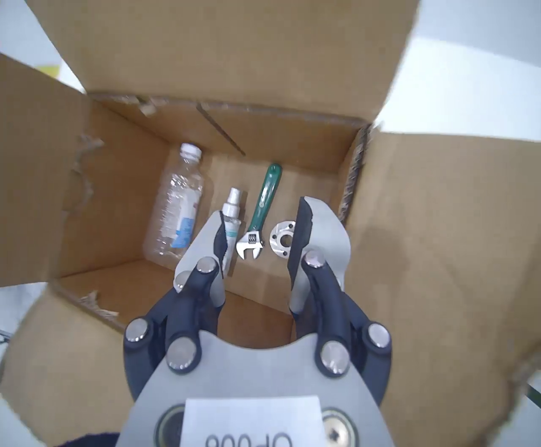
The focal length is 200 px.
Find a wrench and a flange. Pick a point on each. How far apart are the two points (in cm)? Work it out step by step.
Wrench: pixel (260, 212), depth ≈ 30.9 cm
Flange: pixel (280, 238), depth ≈ 30.4 cm
Gap across the image ≈ 4.9 cm
Depth gap = 30.9 − 30.4 = 0.5 cm
Straight-line distance = √(gap across the image² + depth gap²) = √(4.9² + 0.5²) = 4.9 cm
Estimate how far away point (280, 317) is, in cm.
29.2
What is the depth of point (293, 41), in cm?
11.6
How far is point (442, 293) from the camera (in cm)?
10.7
